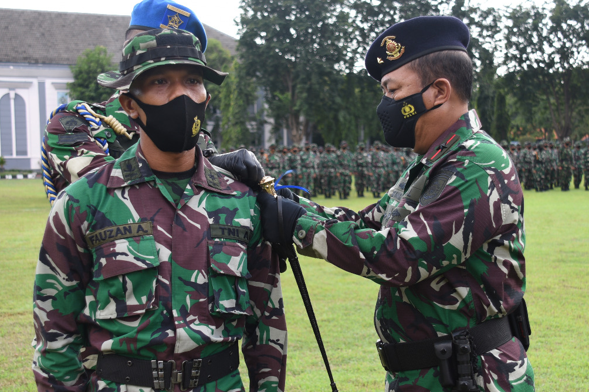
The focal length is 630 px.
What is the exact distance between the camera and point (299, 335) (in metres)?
6.46

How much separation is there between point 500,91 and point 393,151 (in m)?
24.0

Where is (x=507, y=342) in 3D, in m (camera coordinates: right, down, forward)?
(0.81, 0.56, 2.34)

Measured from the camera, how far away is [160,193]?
2.29 metres

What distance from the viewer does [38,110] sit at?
174 feet

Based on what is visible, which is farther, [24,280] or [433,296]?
[24,280]

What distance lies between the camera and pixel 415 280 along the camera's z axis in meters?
2.20

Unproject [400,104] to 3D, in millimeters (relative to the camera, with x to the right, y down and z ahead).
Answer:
(435, -375, 2570)

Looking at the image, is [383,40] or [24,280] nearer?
[383,40]

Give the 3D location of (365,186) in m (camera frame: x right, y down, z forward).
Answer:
(3.11, -0.41, 27.52)

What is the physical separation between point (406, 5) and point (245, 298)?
4441cm

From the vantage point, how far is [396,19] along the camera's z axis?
1727 inches

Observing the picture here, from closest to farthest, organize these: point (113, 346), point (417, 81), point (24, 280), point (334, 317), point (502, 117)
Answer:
1. point (113, 346)
2. point (417, 81)
3. point (334, 317)
4. point (24, 280)
5. point (502, 117)

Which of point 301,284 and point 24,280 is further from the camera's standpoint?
point 24,280

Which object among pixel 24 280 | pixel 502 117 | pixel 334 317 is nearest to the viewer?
pixel 334 317

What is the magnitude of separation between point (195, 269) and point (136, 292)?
21cm

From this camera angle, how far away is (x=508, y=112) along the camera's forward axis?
5202 cm

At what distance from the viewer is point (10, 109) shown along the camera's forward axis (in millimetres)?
52551

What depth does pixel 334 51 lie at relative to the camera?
42656 millimetres

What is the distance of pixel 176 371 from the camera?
211 centimetres

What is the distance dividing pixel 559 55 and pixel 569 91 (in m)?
2.82

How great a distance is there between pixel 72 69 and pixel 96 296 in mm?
50017

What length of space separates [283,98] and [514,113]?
22.7 m
